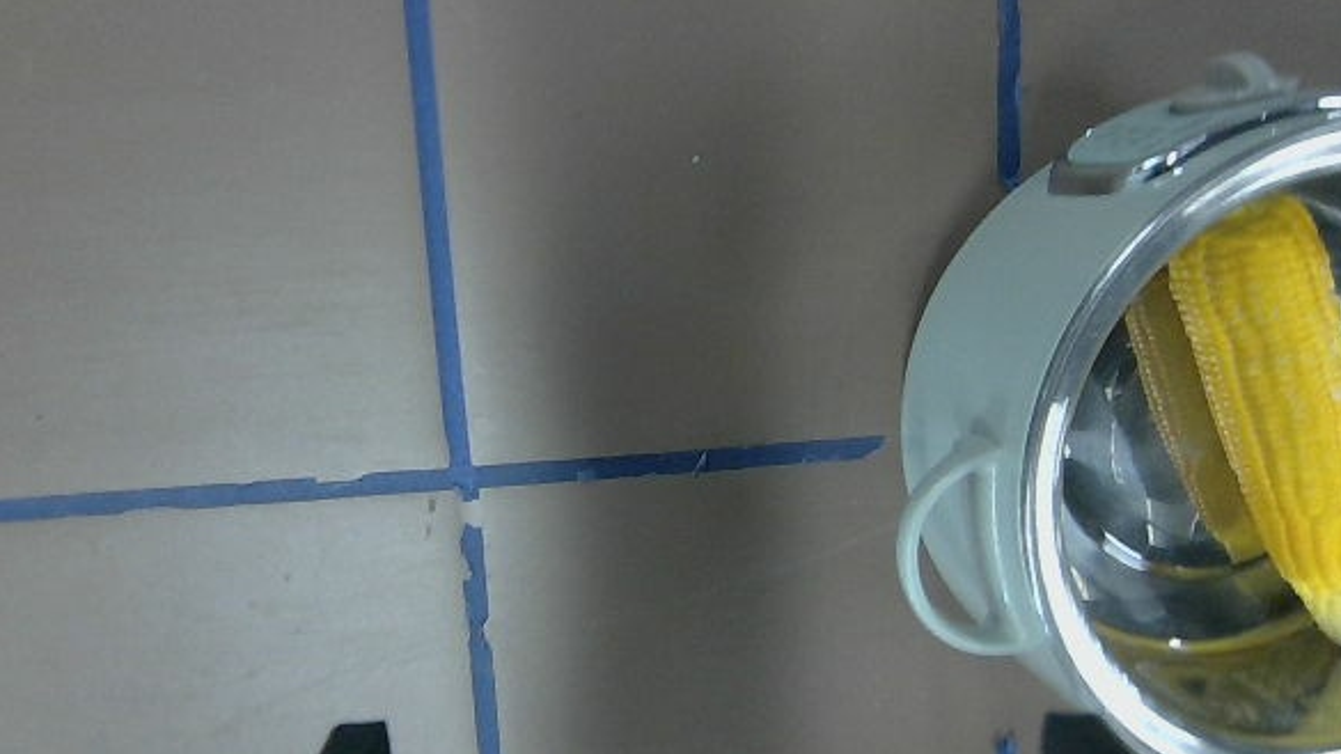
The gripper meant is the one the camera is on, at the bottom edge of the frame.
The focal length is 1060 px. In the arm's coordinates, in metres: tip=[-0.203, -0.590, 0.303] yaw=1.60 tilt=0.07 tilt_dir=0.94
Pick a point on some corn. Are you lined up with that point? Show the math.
Corn: at (1252, 289)
Spot straight below the gripper: (614, 391)
Error right in the image ≈ 0.220 m
Error up in the image ≈ 0.048 m
Image right, in the arm's axes = (cos(yaw), sin(yaw)) = (cos(1.60), sin(1.60)) = (-0.029, 1.000)
Image up, in the arm's axes = (-sin(yaw), cos(yaw)) = (-1.000, -0.029)
Move = error right × image right + error up × image up = 0.220 × (-0.029, 1.000) + 0.048 × (-1.000, -0.029) = (-0.054, 0.219) m
New position = tip + move = (-0.203, -0.590) + (-0.054, 0.219) = (-0.257, -0.371) m
Distance to move = √((-0.054)² + 0.219²) = 0.226 m
Lined up (within 0.02 m)? 0.226 ≥ 0.02, so no
